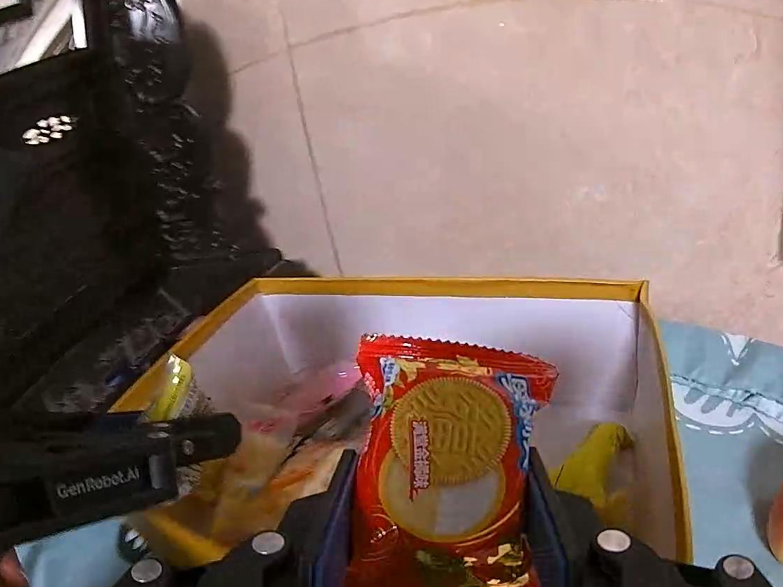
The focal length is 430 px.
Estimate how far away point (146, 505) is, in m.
0.09
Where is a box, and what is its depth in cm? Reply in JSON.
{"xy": [281, 327], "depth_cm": 38.4}
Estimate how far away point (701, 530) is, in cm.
23.2
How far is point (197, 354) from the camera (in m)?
0.30
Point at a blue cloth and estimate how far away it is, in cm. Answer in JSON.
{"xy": [754, 406], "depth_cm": 29.9}
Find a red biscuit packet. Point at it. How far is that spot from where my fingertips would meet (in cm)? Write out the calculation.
Where the fingertips would meet: at (446, 470), depth ≈ 12.9 cm
Red biscuit packet: at (441, 552), depth ≈ 9.7 cm
Ahead = object depth − fingertip depth = 9.7 − 12.9 = -3.2 cm
Right of the fingertips ≈ -0.1 cm
Down from the fingertips ≈ 1.3 cm
Total distance = √(ahead² + right² + down²) = √((-3.2)² + (-0.1)² + 1.3²) = 3.5 cm
